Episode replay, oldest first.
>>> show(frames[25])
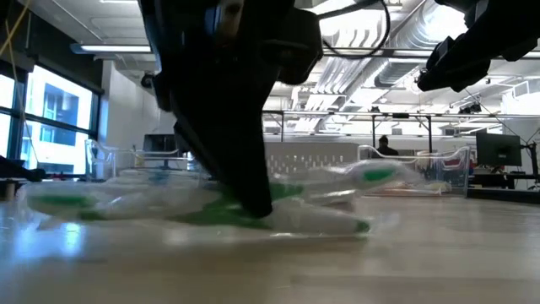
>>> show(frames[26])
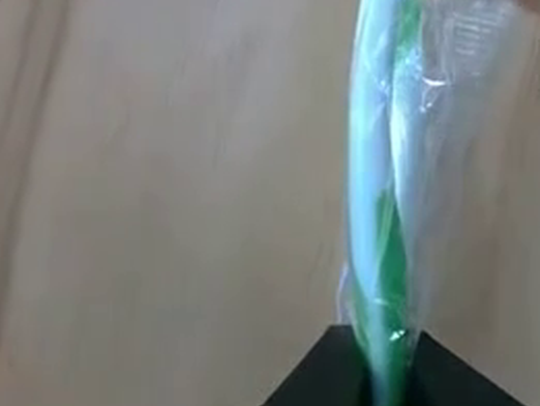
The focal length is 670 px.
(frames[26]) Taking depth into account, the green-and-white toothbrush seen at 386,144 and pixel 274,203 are 0.022 m apart.
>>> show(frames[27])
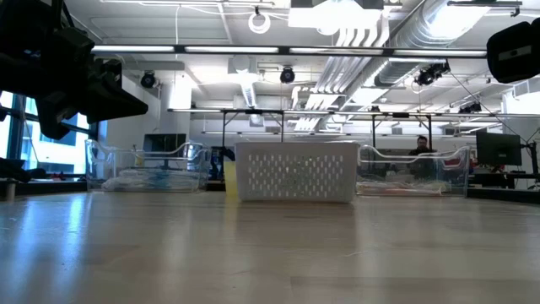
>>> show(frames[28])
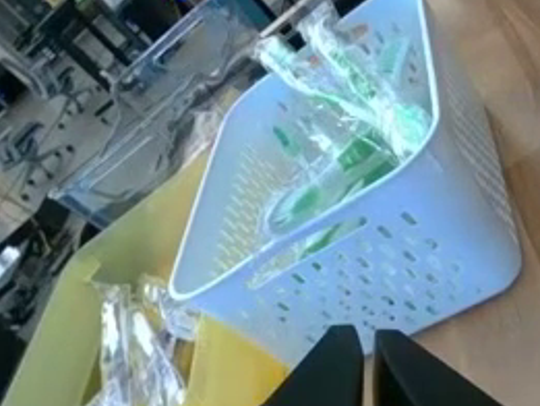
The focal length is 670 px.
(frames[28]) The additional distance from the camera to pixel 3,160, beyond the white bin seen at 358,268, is 4.674 m.
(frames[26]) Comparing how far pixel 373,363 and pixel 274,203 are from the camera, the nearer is pixel 373,363.
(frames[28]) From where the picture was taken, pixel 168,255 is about 0.534 m away.
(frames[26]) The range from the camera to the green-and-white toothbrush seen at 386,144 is 0.114 m.
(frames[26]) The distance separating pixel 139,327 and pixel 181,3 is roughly 0.055 m.
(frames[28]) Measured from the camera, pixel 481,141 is 0.313 m away.
